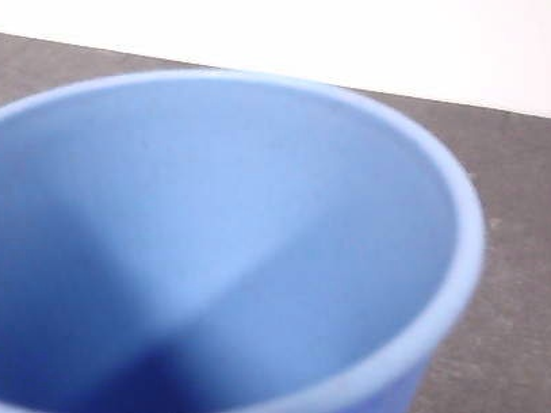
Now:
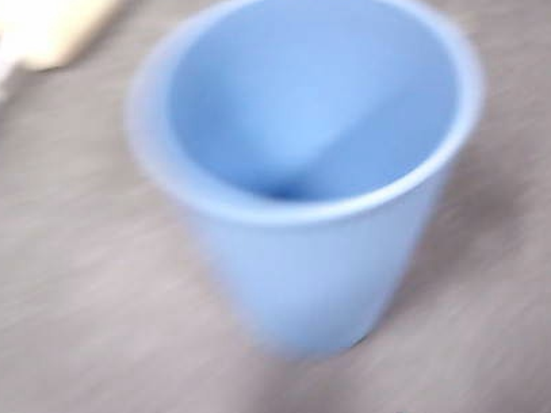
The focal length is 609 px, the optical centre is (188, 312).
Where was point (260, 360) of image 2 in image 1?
out of view
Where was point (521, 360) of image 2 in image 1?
out of view
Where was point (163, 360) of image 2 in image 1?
out of view
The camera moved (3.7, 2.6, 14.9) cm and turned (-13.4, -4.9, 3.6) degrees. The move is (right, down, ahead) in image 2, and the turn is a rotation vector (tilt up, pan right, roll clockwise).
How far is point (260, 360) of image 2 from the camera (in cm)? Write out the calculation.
Same point in image 1: out of view, so can't triangulate
Depth by eye ≈ 23.4 cm
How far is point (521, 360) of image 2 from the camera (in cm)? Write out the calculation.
Same point in image 1: out of view, so can't triangulate
Depth by eye ≈ 21.8 cm
